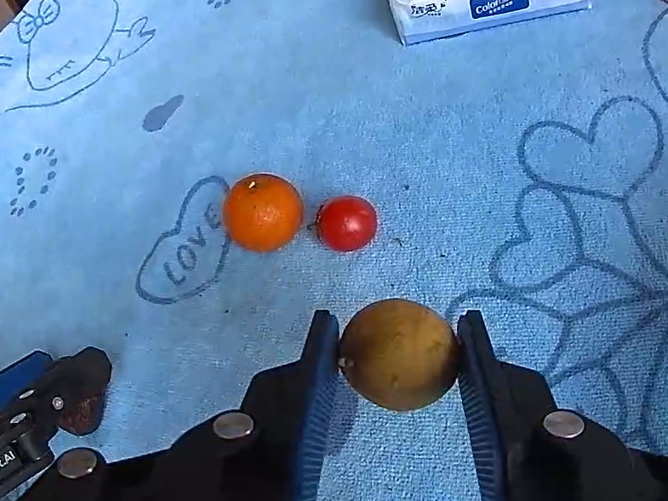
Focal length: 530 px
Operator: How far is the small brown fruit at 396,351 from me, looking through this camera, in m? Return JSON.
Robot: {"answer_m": 0.118}
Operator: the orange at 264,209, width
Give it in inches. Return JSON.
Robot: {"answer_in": 1.6}
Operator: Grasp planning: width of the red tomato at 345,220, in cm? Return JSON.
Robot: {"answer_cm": 2.8}
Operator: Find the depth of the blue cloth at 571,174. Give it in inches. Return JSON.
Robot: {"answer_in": 9.4}
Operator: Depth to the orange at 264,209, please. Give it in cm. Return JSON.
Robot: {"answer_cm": 24.1}
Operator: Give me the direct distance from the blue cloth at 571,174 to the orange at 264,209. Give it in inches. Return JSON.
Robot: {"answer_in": 5.7}
